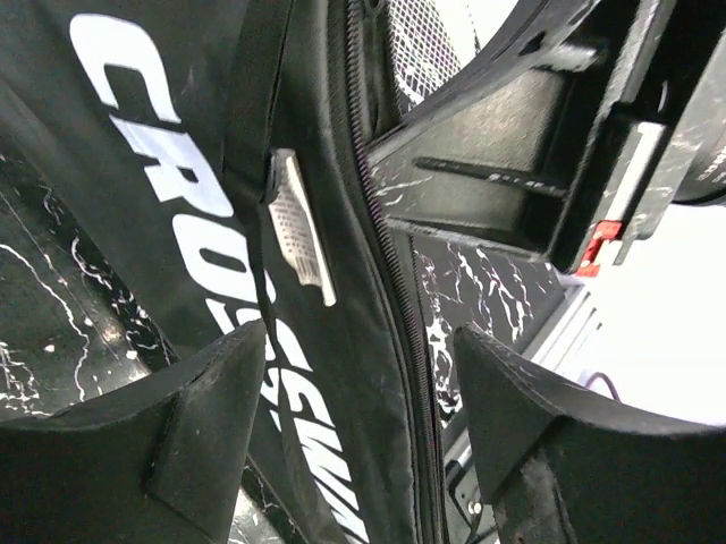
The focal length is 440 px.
Suppose the image is mirrored top-to-bottom; is the black webbing strap near (258, 59) then positioned lower in it than the zipper near (429, 504)? Answer: Yes.
Towing the black webbing strap near (258, 59) and the zipper near (429, 504) away from the lens together, is the black webbing strap near (258, 59) the trailing one? Answer: Yes.
From the camera's viewpoint, on which side of the zipper near (429, 504) is the black webbing strap near (258, 59) not located: right or left? Answer: Right.
Someone says the black webbing strap near (258, 59) is nearer to the camera than the zipper near (429, 504). Are they right? Answer: Yes.
Which appears later when sweeping across the photo from right to left, the black webbing strap near (258, 59) or the zipper near (429, 504)? Answer: The black webbing strap.
